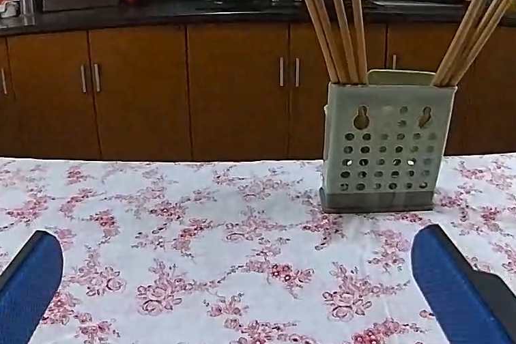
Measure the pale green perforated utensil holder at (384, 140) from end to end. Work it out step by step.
Actual size ~ 15.4 cm
Opposite edges: (383, 211), (393, 70)
Size in pixels = sqrt((393 - 383)**2 + (211 - 70)**2) = 141 px
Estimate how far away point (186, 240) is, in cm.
39.2
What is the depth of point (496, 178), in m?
0.487
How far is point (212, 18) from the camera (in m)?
1.499
